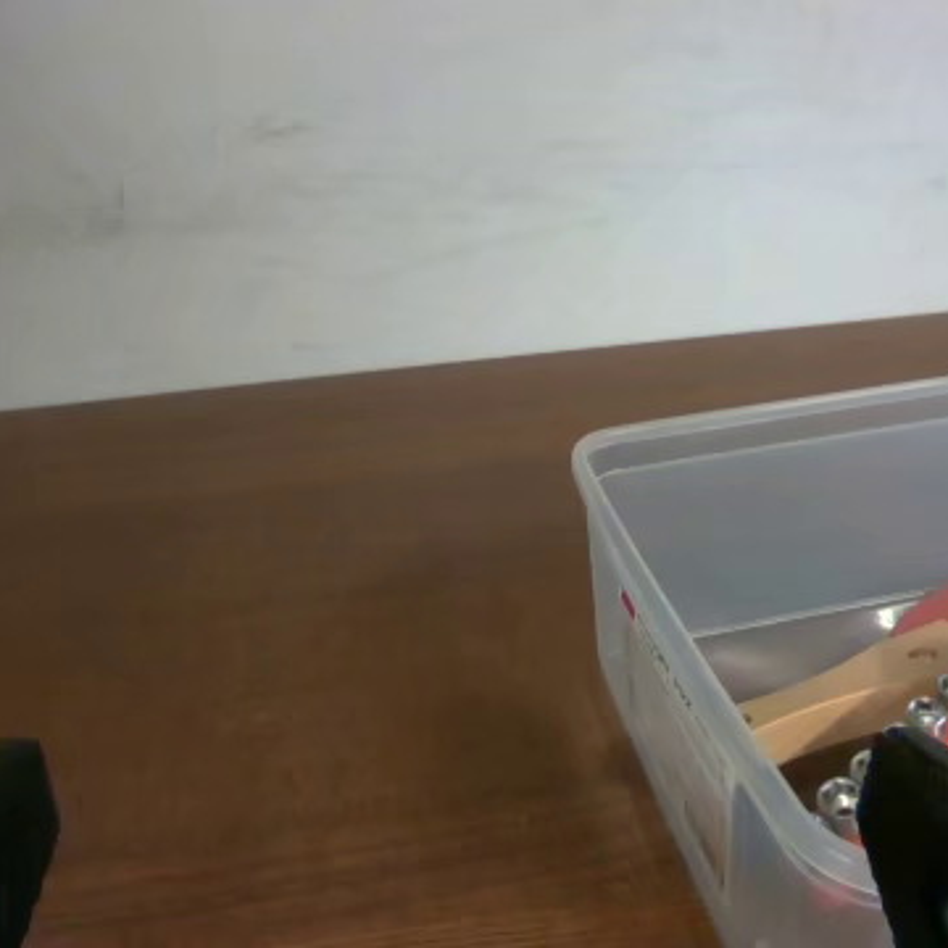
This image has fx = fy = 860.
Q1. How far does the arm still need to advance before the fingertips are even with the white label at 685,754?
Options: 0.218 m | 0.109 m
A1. 0.109 m

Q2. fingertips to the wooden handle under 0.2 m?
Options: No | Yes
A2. No

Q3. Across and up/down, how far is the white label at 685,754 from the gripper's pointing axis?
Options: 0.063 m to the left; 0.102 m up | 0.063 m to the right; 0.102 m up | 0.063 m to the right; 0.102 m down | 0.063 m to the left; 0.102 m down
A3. 0.063 m to the right; 0.102 m down

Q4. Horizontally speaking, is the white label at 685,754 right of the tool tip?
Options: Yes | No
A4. Yes

